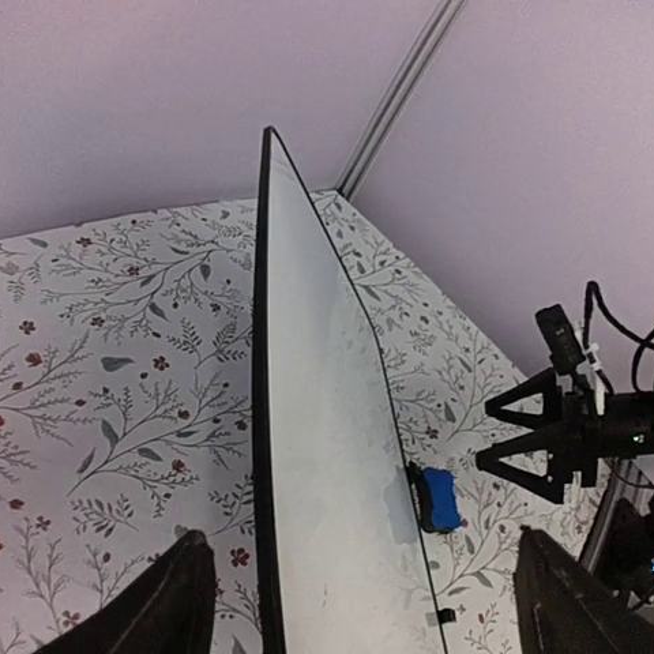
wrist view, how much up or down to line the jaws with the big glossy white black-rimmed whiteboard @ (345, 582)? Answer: In the tool frame, the up-or-down offset from the tool line to the big glossy white black-rimmed whiteboard @ (345, 582) is 0.095 meters down.
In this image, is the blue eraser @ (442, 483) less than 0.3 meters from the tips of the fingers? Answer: nope
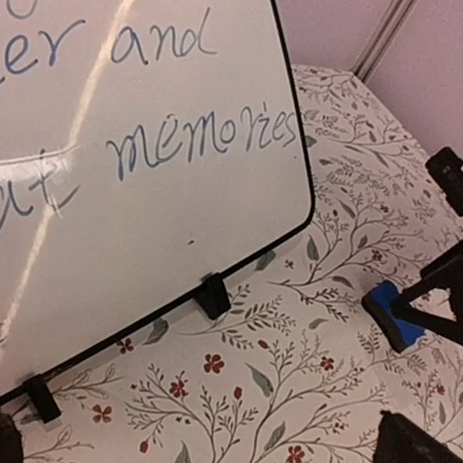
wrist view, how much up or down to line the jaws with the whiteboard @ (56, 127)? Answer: In the tool frame, the up-or-down offset from the tool line to the whiteboard @ (56, 127) is 0.043 meters up.
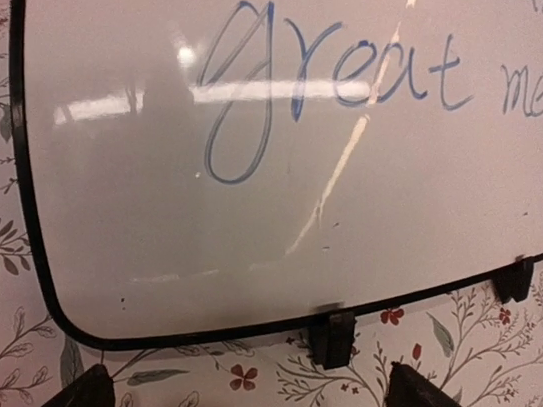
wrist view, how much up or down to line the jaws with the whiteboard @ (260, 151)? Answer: In the tool frame, the up-or-down offset from the tool line to the whiteboard @ (260, 151) is 0.056 meters up.
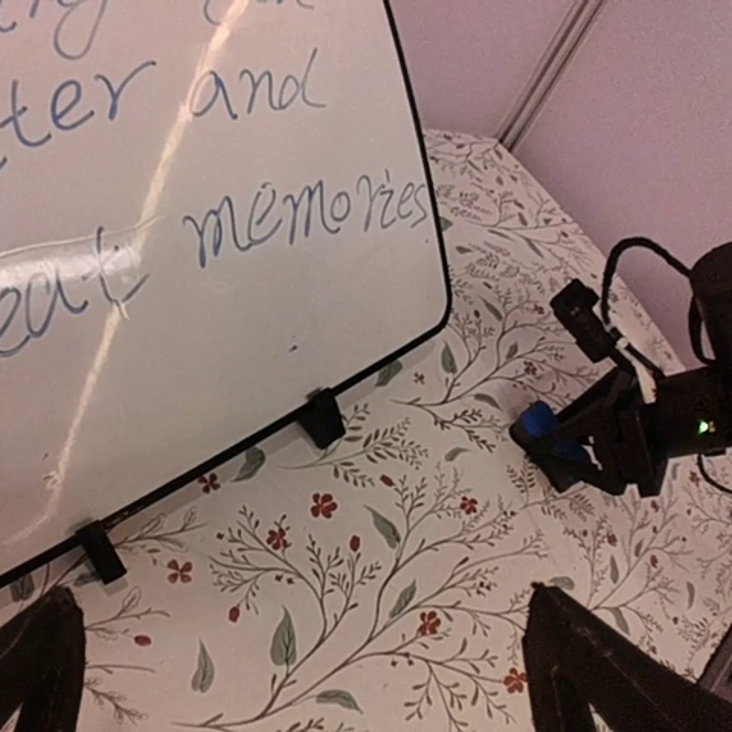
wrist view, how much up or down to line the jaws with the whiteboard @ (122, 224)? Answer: In the tool frame, the up-or-down offset from the tool line to the whiteboard @ (122, 224) is 0.047 meters up.
